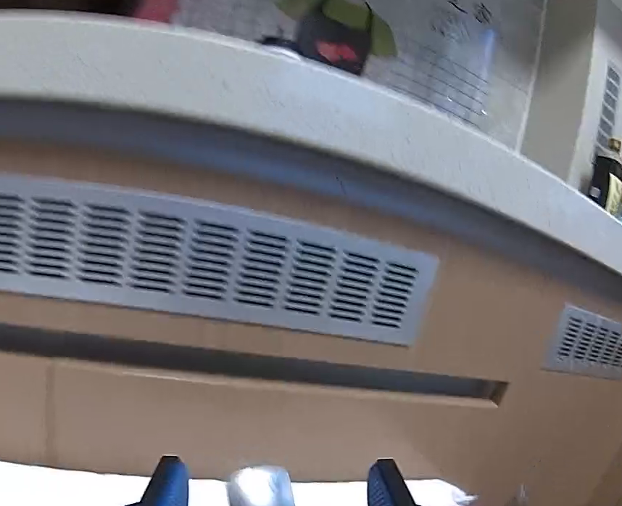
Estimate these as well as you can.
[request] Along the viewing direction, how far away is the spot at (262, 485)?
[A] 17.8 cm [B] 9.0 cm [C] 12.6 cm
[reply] A
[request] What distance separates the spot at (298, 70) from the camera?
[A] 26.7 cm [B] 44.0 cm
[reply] A
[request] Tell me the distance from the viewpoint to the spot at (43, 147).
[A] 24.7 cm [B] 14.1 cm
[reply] A
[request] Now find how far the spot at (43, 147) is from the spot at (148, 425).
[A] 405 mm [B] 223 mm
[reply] B
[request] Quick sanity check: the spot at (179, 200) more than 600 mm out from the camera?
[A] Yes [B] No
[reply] B
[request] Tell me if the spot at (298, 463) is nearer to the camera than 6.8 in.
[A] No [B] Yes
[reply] A
